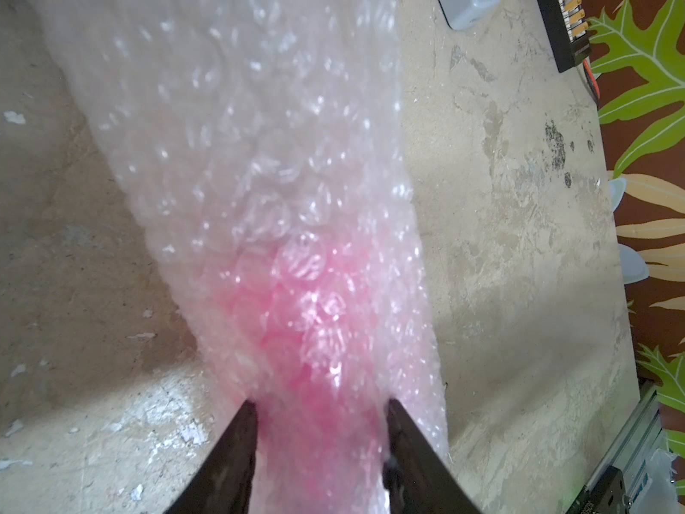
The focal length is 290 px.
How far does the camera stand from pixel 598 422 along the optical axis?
396 mm

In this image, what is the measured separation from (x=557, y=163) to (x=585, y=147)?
0.092m

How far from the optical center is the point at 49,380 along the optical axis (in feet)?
0.352

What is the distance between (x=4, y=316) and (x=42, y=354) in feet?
0.061

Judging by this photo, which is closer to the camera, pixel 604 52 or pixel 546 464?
pixel 546 464

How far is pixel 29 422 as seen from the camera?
4.07 inches

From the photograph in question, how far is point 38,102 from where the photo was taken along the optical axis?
0.109 m

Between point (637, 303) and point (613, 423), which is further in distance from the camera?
point (637, 303)

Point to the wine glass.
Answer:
(304, 321)

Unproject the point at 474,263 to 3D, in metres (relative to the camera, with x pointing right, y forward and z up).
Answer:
(0.117, 0.267, -0.005)

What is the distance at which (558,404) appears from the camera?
0.340 metres

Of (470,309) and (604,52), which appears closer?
(470,309)

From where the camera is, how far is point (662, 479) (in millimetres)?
496

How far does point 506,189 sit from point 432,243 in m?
0.127

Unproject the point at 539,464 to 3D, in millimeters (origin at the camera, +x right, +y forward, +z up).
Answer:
(198, 310, -197)

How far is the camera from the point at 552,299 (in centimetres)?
34.6

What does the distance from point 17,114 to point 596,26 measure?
28.46 inches

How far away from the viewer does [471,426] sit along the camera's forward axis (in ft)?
0.826
